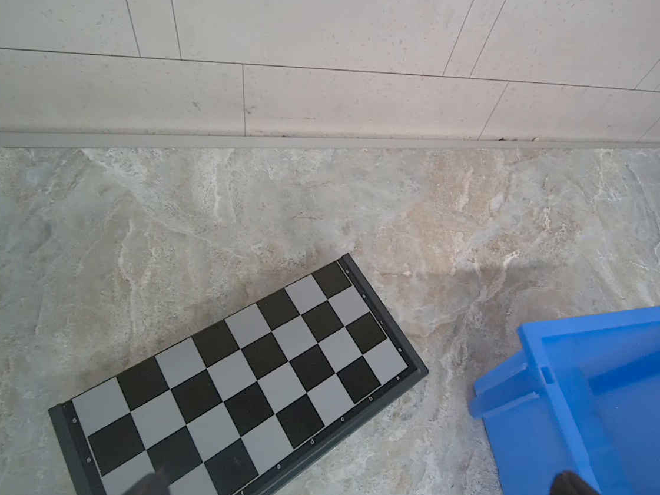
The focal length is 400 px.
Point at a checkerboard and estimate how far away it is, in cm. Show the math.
Pixel: (218, 412)
Edge pixels: (197, 332), (281, 484)
Span in pixels = √((281 - 197)² + (484 - 332)²) = 174 px
Physical span ≈ 12.0 cm
Distance from the camera = focal length · physical span / span in pixels = 400 · 12.0 / 174 = 27.6 cm
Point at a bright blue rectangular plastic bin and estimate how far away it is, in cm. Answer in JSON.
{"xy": [607, 402], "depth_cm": 37.7}
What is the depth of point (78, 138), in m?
0.401
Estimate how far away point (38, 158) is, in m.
0.381
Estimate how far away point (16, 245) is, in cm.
33.8
